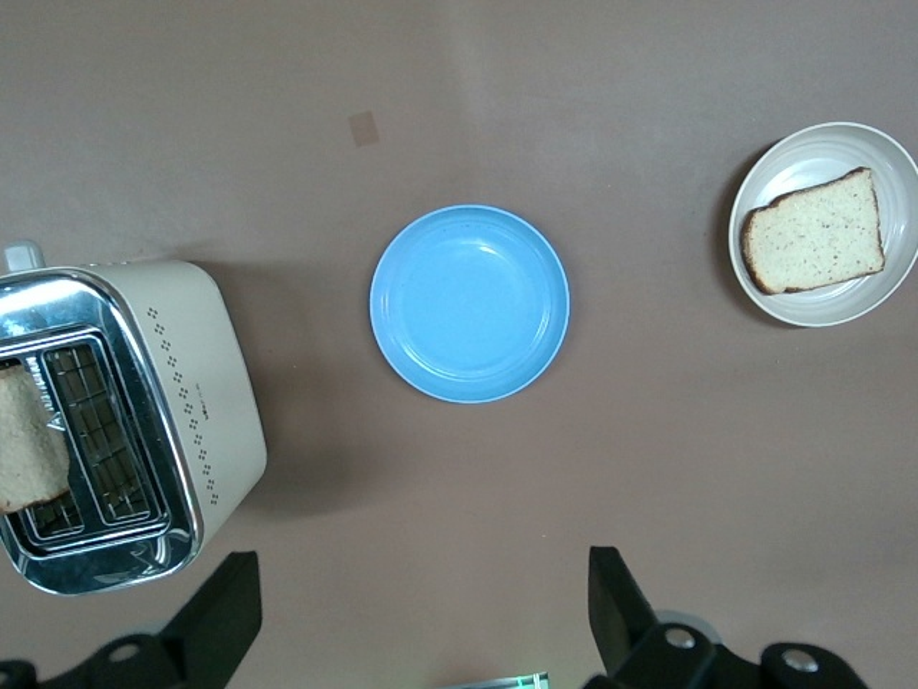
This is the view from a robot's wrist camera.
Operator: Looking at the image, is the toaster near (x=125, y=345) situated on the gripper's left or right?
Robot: left
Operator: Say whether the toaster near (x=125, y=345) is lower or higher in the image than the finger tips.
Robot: Higher.
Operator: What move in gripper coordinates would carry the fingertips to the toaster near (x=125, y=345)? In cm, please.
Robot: 23.2 left; 4.6 up; 23.5 forward
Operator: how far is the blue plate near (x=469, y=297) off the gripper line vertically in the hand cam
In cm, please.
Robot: 8.0 up
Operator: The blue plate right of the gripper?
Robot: Yes.
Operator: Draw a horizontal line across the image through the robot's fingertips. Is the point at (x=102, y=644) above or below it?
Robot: Below.
